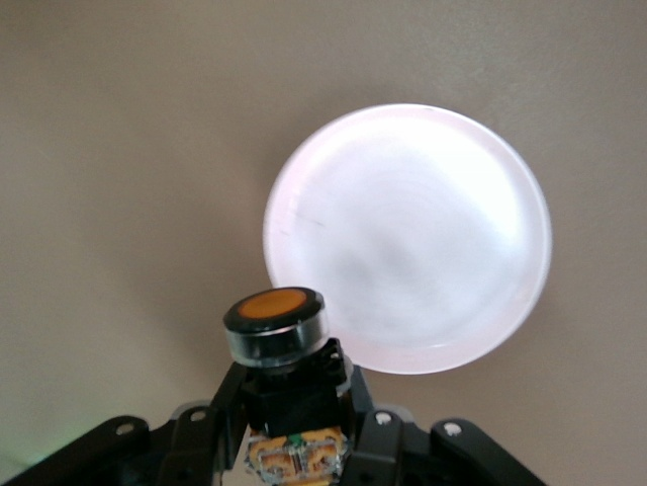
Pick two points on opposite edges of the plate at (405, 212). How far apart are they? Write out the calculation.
Physical size ≈ 18.2 cm
Edge pixels: (310, 137), (513, 332)
Apparent size = √((513 − 310)² + (332 − 137)²) = 281 px
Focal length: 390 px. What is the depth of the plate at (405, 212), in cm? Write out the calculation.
Distance = focal length × physical size ÷ apparent size = 390 × 18.2 ÷ 281 = 25.3 cm
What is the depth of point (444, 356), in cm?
27.2
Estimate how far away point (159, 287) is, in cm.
33.3
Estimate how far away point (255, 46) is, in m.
0.264
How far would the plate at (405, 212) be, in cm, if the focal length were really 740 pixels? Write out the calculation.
Distance = focal length × physical size ÷ apparent size = 740 × 18.2 ÷ 281 = 47.9 cm
